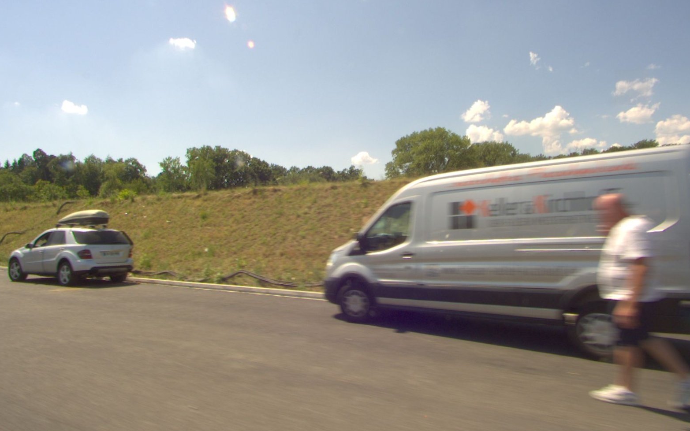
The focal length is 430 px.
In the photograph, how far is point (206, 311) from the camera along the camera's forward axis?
8.47 meters

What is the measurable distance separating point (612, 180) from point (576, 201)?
0.45 meters

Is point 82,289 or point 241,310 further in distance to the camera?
point 82,289

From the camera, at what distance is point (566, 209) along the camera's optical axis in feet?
18.2

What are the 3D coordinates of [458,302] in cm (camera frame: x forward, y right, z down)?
(633, 165, 123)

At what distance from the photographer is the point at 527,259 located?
5792 mm

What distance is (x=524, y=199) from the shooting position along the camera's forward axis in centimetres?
587

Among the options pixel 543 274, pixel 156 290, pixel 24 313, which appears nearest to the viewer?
pixel 543 274

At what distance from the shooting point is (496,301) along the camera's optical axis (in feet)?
19.6

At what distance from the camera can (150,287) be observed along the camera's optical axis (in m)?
12.6

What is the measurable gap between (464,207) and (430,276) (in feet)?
3.66

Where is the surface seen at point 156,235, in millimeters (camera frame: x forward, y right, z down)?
(18976, -8352, 827)

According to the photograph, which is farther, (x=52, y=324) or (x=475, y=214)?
(x=52, y=324)

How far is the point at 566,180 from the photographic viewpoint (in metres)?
5.60

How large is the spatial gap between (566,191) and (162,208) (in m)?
19.8

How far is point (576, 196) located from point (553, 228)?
47 cm

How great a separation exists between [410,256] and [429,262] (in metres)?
0.33

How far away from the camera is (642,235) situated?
144 inches

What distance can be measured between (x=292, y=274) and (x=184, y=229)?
308 inches

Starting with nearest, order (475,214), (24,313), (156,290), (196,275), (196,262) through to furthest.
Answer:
(475,214), (24,313), (156,290), (196,275), (196,262)

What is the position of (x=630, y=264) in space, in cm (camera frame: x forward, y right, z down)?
(374, 244, 41)

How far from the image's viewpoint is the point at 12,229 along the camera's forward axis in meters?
26.9

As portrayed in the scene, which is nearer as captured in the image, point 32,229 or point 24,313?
point 24,313
